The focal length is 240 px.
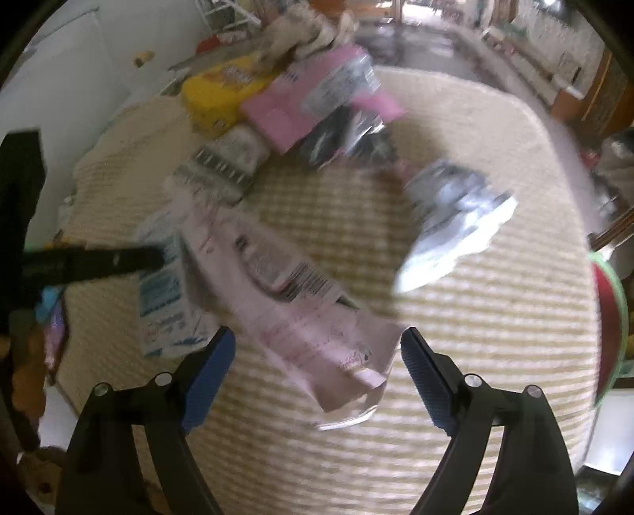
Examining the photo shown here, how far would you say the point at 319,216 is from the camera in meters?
0.169

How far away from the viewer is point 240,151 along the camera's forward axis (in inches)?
6.27

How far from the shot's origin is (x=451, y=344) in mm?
126

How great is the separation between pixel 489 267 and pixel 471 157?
3.94 inches

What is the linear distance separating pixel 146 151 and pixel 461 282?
0.403 m

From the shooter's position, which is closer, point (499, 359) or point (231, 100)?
point (499, 359)

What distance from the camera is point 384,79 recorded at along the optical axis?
0.716 feet

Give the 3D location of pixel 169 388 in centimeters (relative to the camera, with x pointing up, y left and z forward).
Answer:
(-4.0, 4.9, 6.1)

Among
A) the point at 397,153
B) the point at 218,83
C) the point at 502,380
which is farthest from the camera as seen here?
the point at 397,153

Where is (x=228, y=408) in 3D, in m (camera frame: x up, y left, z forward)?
(-0.095, 0.060, 0.135)

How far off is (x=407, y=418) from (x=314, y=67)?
22.1 centimetres

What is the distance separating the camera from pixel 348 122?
12.6cm

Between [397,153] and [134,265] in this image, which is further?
[397,153]

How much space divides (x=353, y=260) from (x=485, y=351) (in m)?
0.106

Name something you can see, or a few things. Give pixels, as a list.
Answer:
- pink wrapper (301, 317)

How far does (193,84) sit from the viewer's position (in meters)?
0.131

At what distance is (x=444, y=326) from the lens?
0.130 m

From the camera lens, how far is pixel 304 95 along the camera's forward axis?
126mm
